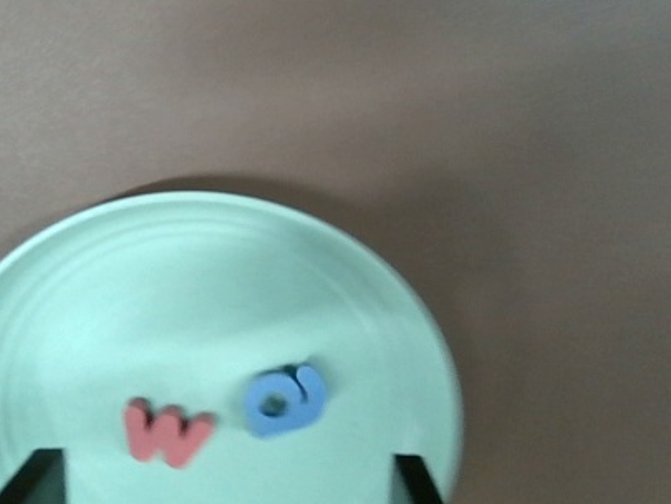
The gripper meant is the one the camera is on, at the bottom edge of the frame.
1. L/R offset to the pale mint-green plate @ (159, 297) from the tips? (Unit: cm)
It's 3.2 centimeters left.
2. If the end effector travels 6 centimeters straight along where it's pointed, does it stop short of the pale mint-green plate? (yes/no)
yes
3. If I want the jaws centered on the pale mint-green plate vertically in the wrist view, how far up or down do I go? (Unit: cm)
The pale mint-green plate is 3.7 centimeters up.
